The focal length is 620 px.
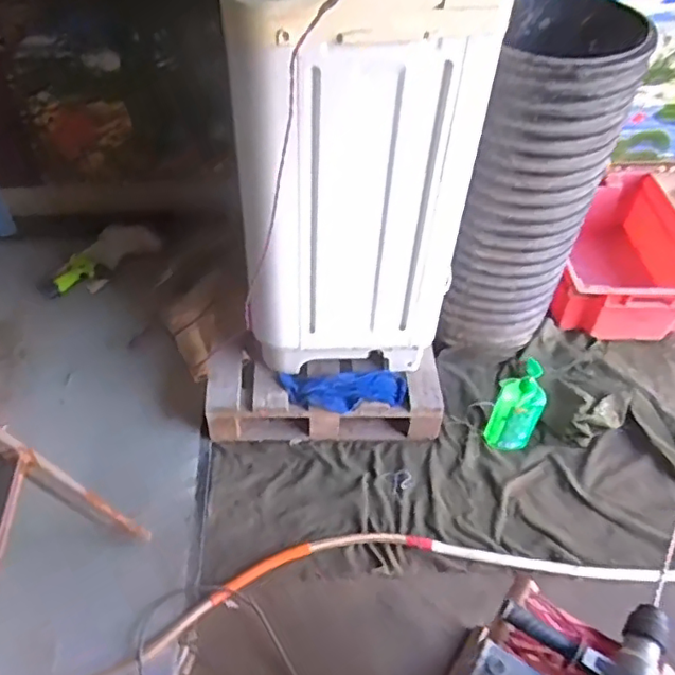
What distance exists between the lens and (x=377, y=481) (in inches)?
56.84

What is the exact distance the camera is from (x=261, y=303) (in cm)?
130.5

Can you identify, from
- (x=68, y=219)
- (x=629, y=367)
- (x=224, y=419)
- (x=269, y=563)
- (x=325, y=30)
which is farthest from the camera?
(x=68, y=219)

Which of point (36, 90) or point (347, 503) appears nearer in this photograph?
point (347, 503)

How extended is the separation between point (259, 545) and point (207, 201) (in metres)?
1.048

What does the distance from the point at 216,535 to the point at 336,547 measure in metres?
0.265

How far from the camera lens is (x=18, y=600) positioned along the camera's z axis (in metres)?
1.156

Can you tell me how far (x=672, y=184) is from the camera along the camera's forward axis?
200.8 cm

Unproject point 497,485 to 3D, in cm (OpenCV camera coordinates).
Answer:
(34.7, 33.4, 143.5)

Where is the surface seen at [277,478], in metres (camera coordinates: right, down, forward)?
(-0.146, 0.331, 1.436)

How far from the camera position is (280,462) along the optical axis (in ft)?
4.816

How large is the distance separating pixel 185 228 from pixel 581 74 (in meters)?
1.206

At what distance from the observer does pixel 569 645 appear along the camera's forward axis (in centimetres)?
92.9

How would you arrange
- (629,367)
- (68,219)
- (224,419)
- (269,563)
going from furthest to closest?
(68,219), (629,367), (224,419), (269,563)

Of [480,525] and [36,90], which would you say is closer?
[480,525]

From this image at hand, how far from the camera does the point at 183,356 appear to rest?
161.0cm

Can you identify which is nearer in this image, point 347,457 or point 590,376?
point 347,457

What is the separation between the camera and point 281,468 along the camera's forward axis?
145.5 centimetres

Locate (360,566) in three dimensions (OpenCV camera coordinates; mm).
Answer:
(43, 487, 1318)

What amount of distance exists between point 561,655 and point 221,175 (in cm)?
146.3

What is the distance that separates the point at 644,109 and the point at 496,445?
1.057m

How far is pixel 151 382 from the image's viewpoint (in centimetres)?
166.9

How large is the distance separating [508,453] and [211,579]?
73.9 cm
